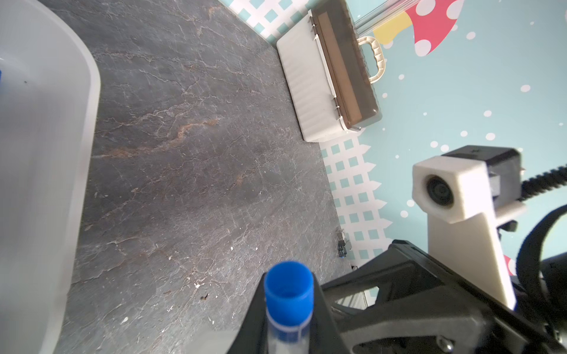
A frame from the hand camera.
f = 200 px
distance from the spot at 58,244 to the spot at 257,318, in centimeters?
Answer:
13.8cm.
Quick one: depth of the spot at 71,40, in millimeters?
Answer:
146mm.
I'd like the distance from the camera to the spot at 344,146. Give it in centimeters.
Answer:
71.0cm.
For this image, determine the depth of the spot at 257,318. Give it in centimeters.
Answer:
6.7cm.
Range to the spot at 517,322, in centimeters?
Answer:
10.2cm.
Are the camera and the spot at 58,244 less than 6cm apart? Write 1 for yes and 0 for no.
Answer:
0
